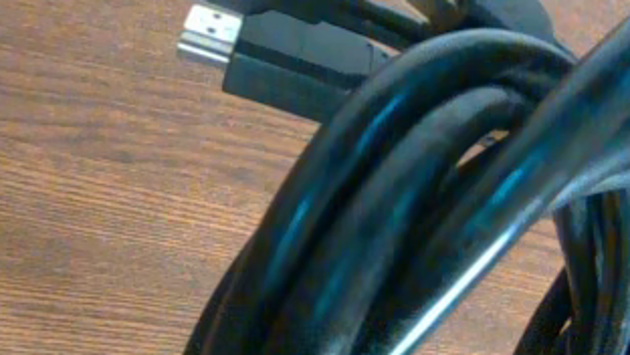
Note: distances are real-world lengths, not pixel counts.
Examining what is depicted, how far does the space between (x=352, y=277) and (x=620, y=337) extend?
71 mm

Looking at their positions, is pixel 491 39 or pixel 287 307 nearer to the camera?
pixel 287 307

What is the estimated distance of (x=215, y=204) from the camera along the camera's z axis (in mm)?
276

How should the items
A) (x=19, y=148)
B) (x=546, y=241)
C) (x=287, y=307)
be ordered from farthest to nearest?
(x=546, y=241) → (x=19, y=148) → (x=287, y=307)

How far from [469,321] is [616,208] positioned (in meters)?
0.249

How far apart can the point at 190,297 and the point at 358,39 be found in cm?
17.1

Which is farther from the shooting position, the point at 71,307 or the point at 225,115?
the point at 225,115

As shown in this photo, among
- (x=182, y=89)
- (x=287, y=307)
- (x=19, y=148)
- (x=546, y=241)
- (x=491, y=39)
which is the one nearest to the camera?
(x=287, y=307)

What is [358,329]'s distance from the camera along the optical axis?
2.54 inches

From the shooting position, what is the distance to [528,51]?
0.091 meters

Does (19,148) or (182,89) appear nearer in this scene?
(19,148)

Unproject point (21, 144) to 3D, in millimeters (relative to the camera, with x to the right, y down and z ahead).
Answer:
(-111, -13, 235)

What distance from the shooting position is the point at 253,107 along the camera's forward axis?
295 millimetres

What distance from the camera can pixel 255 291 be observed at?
0.066 meters

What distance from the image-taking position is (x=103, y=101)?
25.7 cm

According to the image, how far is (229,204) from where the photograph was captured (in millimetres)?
280

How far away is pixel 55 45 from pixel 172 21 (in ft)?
0.173

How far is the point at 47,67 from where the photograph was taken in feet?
0.808

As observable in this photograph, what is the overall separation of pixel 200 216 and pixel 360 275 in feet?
0.700

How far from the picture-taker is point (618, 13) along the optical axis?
0.457 m

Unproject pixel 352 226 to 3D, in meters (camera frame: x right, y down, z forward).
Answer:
(0.003, 0.005, 0.067)

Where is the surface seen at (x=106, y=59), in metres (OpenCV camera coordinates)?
(-0.085, -0.048, 0.261)
